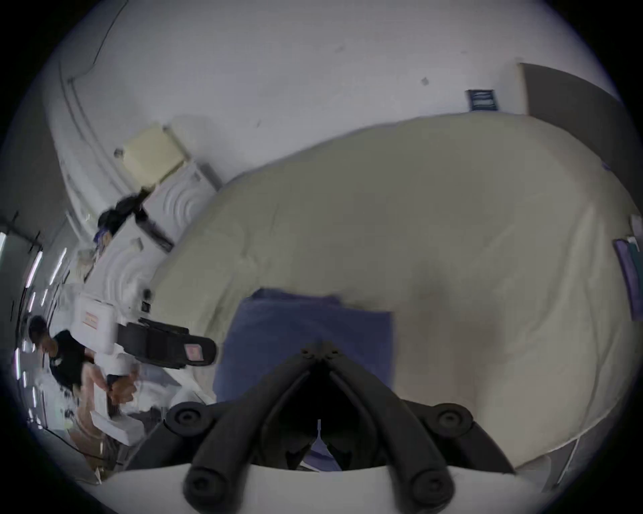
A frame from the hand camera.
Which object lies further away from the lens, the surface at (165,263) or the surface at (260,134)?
The surface at (260,134) is more distant.
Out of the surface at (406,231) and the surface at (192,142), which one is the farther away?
Probably the surface at (192,142).
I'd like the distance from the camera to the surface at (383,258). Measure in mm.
The camera is 278 millimeters from the surface at (383,258).
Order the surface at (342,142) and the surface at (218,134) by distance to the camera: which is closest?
It's the surface at (342,142).
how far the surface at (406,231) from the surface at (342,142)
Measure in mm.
705 millimeters or so.
